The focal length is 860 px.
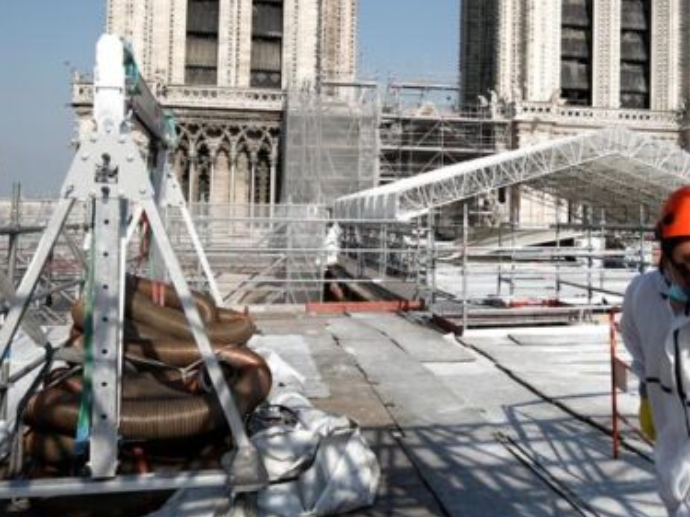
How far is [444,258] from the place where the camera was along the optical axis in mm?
16343

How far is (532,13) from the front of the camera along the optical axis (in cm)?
4031

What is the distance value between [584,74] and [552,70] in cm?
499

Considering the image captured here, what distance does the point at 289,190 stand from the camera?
120ft

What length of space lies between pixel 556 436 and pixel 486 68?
44125 mm

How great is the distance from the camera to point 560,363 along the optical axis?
9146 mm

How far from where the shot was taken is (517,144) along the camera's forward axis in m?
40.3

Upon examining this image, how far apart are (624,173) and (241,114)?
59.4 ft

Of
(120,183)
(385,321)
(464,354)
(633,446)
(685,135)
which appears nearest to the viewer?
(120,183)

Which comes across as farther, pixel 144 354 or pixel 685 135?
pixel 685 135

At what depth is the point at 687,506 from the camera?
2.93m

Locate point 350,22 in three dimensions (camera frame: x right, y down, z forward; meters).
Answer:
(0.27, -10.96, 39.70)

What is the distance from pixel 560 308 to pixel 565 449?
711 cm

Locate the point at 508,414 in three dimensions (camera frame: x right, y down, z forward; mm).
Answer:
(1308, 1236, 6862)

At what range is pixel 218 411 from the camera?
480cm

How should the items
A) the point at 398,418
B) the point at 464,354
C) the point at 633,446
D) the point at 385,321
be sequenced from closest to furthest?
1. the point at 633,446
2. the point at 398,418
3. the point at 464,354
4. the point at 385,321

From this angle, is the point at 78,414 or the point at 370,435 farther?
the point at 370,435

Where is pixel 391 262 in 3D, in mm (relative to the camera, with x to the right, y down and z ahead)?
(1166, 75, 21314)

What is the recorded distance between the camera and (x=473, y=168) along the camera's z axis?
28.4m

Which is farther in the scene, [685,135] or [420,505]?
[685,135]

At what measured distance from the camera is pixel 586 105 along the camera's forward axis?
4333 cm

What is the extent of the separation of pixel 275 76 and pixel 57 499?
1548 inches

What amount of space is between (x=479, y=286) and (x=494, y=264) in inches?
332
